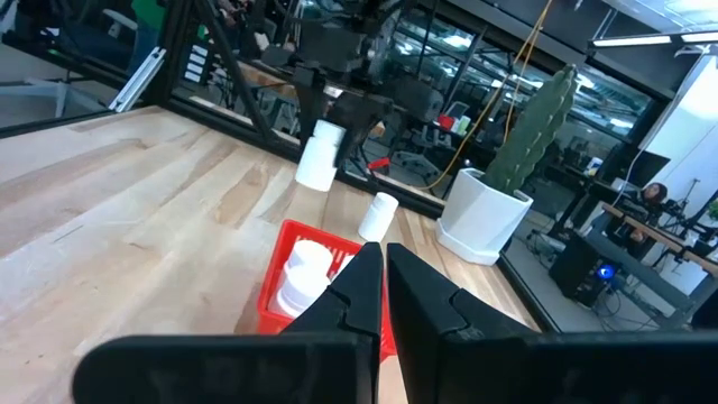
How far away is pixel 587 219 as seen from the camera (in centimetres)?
374.2

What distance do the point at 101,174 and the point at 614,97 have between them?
5088 mm

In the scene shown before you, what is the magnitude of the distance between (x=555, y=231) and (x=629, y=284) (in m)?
0.970

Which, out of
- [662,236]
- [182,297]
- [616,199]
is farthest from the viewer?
[616,199]

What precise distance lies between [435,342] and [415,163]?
3.973 metres

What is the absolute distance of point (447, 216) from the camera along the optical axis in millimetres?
679

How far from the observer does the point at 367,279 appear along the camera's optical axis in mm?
79

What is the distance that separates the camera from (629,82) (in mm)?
4081

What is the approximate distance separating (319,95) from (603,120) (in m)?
4.852

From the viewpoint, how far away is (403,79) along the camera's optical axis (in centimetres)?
34.7

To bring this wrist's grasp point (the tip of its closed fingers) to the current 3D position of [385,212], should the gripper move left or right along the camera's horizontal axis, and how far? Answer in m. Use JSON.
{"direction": "right", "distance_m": 0.031}

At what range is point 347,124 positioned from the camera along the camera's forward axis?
0.370 meters

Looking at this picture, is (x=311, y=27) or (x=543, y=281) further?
(x=543, y=281)

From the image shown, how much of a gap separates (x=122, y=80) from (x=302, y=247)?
619 mm

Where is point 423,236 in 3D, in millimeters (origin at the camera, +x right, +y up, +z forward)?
(121, -67, 672)

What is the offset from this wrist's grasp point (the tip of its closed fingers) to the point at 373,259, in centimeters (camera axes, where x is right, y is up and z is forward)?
(-0.7, 0.3, -1.7)

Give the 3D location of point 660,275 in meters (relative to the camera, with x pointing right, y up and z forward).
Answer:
(2.263, -0.565, 2.703)

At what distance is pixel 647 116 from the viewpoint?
13.283 ft

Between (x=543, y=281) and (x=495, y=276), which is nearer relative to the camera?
(x=495, y=276)

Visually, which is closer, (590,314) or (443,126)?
(590,314)

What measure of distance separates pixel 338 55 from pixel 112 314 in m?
0.277

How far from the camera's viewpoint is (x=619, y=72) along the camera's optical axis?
4100 mm

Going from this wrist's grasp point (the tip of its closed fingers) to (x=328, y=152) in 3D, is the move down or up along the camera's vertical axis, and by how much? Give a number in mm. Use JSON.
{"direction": "up", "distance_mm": 67}

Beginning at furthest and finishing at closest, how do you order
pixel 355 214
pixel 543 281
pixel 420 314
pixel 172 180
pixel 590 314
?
1. pixel 543 281
2. pixel 590 314
3. pixel 355 214
4. pixel 172 180
5. pixel 420 314

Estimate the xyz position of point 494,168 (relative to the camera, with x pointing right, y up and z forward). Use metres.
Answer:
(0.243, 0.055, 0.650)

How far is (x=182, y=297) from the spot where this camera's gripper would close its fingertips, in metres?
0.265

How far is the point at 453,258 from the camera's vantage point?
2.084 feet
